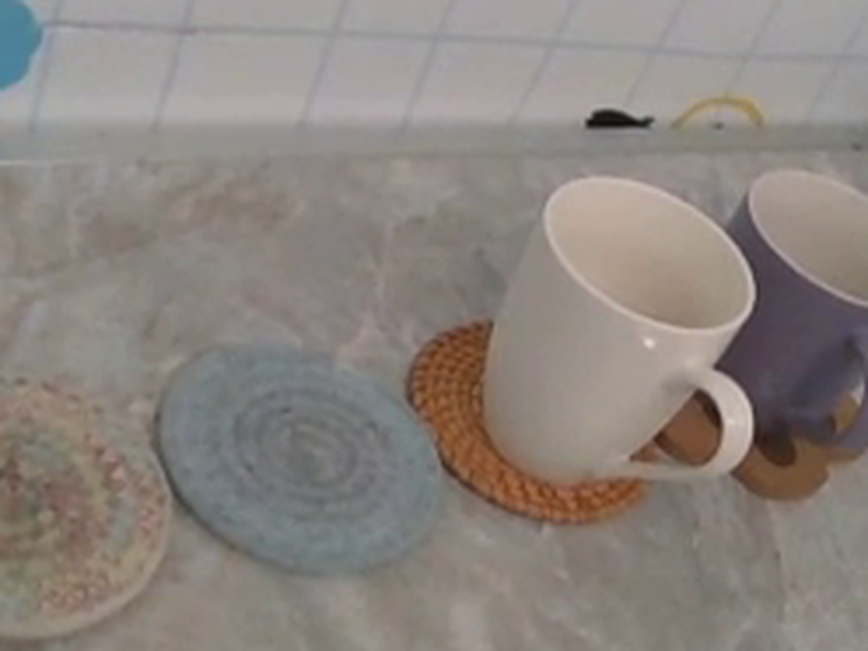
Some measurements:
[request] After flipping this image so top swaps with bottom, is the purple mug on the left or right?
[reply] Right
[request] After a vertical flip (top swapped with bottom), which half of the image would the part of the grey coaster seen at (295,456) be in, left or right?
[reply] Left
